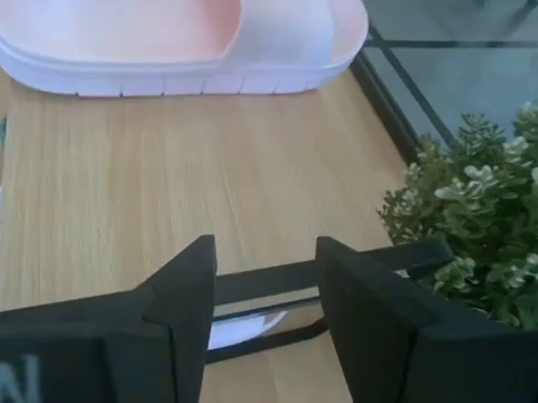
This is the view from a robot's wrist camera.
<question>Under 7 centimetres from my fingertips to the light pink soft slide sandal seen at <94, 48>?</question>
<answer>no</answer>
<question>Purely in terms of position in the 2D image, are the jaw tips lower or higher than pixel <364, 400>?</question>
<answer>higher</answer>
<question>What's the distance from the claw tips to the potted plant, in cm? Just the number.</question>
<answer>16.2</answer>
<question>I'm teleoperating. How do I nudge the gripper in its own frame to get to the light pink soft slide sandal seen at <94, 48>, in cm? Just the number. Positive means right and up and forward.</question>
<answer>(-8.6, 6.5, 12.6)</answer>
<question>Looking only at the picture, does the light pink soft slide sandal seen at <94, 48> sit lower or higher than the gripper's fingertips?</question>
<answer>higher</answer>
